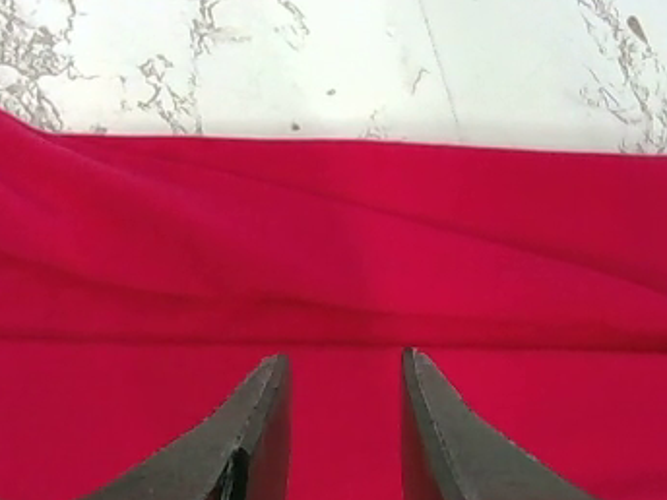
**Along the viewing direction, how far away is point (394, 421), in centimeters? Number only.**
28.4

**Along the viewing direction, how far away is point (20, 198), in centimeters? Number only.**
26.5

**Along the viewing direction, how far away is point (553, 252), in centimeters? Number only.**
31.4

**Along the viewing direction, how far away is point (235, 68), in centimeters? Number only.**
30.2

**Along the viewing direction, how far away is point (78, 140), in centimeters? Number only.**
27.6

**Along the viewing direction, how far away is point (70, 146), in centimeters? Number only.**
27.4

